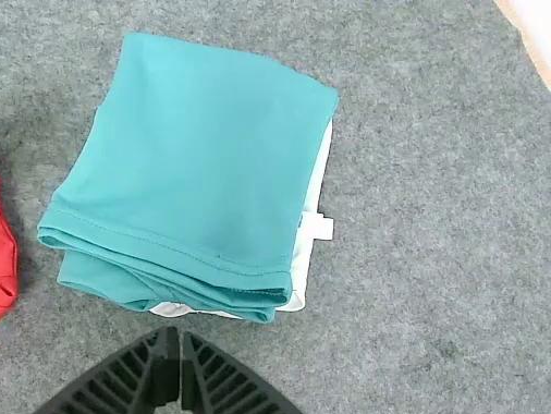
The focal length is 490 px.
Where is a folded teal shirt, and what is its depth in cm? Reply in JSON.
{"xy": [203, 163], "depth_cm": 29.6}
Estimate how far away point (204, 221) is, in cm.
28.7
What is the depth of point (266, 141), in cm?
30.3
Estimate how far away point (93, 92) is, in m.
0.335
